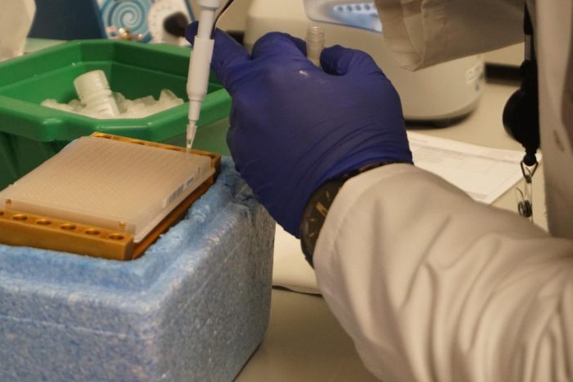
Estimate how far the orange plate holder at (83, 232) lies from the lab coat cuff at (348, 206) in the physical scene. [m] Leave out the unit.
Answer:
0.167
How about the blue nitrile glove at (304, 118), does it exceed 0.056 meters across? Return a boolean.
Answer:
true
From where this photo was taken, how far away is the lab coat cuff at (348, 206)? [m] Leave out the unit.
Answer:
0.888
